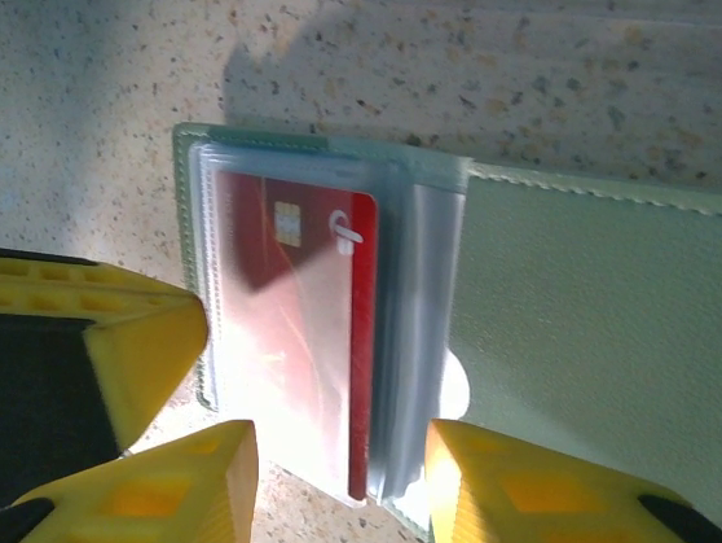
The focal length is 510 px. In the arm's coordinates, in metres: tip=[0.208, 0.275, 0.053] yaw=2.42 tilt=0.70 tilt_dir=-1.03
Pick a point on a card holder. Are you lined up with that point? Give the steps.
Card holder: pixel (604, 315)
Spot straight below the gripper: (435, 371)
Offset right in the image ≈ 0.034 m
Offset up in the image ≈ 0.022 m
Image right, in the arm's axes = (cos(yaw), sin(yaw)) = (cos(2.42), sin(2.42)) = (-0.751, 0.661)
Image up, in the arm's axes = (-sin(yaw), cos(yaw)) = (-0.661, -0.751)
Move = offset right × image right + offset up × image up = 0.034 × (-0.751, 0.661) + 0.022 × (-0.661, -0.751) = (-0.040, 0.006) m
Target = tip + move = (0.208, 0.275) + (-0.040, 0.006) = (0.168, 0.281) m
Distance to move = √((-0.040)² + 0.006²) = 0.040 m
Lined up (within 0.02 m)? 0.040 ≥ 0.02, so no
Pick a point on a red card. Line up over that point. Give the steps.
Red card: pixel (293, 328)
Spot straight below the gripper: (435, 371)
Offset right in the image ≈ -0.042 m
Offset up in the image ≈ 0.002 m
Image right, in the arm's axes = (cos(yaw), sin(yaw)) = (cos(2.42), sin(2.42)) = (-0.751, 0.661)
Image up, in the arm's axes = (-sin(yaw), cos(yaw)) = (-0.661, -0.751)
Move = offset right × image right + offset up × image up = -0.042 × (-0.751, 0.661) + 0.002 × (-0.661, -0.751) = (0.030, -0.029) m
Target = tip + move = (0.208, 0.275) + (0.030, -0.029) = (0.238, 0.246) m
Distance to move = √(0.030² + (-0.029)²) = 0.042 m
Lined up to begin with (within 0.02 m)? 0.042 ≥ 0.02, so no
